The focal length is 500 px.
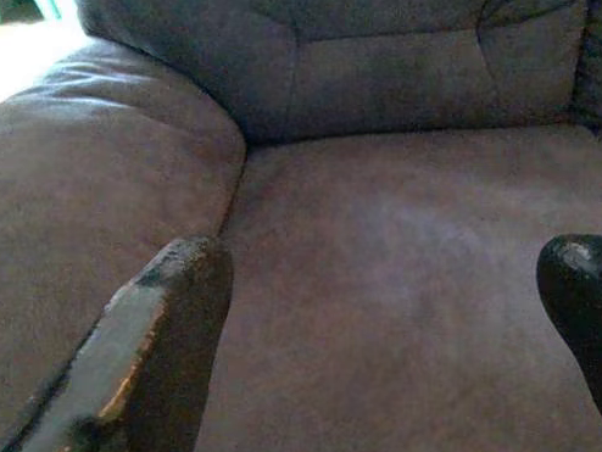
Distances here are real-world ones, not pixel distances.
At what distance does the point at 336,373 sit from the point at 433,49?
423 millimetres

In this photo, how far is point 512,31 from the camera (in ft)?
1.983

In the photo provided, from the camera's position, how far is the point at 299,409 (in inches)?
14.69

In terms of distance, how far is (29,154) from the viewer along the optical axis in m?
0.440

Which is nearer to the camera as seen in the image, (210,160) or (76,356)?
(76,356)

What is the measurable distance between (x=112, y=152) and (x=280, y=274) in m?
0.196

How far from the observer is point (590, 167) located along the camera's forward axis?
0.556 meters

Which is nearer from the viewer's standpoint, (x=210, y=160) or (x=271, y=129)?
(x=210, y=160)

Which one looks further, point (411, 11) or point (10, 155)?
point (411, 11)

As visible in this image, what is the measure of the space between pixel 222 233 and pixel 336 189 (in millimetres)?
135

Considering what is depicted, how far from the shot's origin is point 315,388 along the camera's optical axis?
1.251ft

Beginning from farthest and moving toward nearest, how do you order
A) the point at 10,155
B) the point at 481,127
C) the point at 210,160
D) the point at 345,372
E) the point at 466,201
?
the point at 481,127 → the point at 210,160 → the point at 466,201 → the point at 10,155 → the point at 345,372

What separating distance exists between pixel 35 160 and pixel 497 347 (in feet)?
1.369

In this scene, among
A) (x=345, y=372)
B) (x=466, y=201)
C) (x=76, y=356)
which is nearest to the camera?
(x=76, y=356)

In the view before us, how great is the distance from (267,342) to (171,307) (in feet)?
1.159

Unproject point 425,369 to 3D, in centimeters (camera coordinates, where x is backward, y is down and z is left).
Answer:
(-37.7, 11.2, -9.8)

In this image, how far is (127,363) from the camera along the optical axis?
0.201 ft

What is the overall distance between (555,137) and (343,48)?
0.969 ft

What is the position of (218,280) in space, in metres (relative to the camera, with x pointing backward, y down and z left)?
(-0.096, 0.011, 0.016)

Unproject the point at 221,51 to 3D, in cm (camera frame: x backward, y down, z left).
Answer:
(-61.1, -21.3, 9.7)

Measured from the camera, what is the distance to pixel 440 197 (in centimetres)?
51.3

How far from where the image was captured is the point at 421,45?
603mm

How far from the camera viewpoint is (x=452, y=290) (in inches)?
16.61
